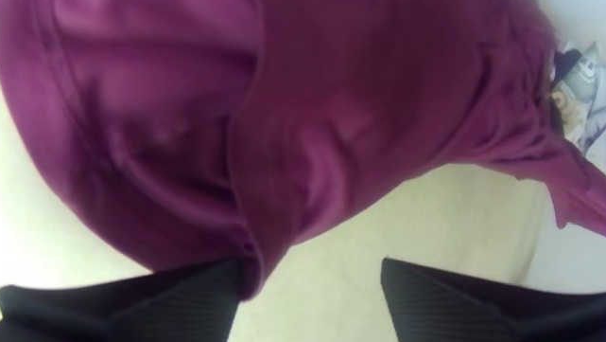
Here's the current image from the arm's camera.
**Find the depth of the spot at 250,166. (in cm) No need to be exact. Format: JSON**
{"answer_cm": 11}

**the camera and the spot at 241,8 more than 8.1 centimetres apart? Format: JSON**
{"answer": true}

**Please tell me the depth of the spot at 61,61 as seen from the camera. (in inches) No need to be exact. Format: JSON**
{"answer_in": 3}

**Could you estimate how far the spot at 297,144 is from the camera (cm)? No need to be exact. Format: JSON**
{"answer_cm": 12}

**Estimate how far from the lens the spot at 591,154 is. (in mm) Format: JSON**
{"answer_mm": 497}

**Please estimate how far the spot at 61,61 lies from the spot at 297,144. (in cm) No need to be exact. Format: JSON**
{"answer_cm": 9}

